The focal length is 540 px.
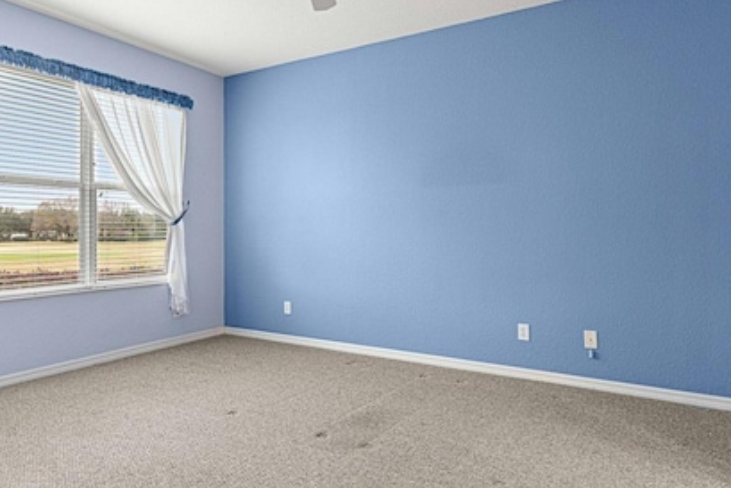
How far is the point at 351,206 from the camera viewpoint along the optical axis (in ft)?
15.2

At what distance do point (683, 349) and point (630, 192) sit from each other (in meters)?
1.02

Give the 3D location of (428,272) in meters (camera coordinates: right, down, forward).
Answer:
(0.48, 0.22, 4.30)

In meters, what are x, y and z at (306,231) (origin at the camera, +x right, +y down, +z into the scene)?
(-0.55, -0.12, 4.87)

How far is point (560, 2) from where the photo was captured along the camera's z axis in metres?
3.72

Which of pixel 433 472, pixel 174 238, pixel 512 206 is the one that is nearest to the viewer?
pixel 433 472

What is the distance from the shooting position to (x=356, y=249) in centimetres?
463

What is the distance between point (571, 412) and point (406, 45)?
2.91 metres

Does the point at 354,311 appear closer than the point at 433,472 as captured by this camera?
No

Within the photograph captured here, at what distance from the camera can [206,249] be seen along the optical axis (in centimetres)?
513

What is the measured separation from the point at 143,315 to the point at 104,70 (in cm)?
204

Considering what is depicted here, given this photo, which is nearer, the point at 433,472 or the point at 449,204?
the point at 433,472

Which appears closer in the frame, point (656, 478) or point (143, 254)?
point (656, 478)

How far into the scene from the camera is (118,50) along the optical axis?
13.6 feet

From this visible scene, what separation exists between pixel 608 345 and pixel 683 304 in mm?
511

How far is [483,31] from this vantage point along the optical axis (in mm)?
3999

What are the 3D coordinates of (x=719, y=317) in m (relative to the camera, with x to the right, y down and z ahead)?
(2.08, 0.43, 3.38)

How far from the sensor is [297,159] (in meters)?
4.89

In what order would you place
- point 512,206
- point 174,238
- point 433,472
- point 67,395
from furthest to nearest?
point 174,238, point 512,206, point 67,395, point 433,472

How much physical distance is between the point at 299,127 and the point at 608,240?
2711mm

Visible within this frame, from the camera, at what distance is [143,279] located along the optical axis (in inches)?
177

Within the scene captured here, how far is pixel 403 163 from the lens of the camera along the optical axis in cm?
437

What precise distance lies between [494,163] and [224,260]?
282cm
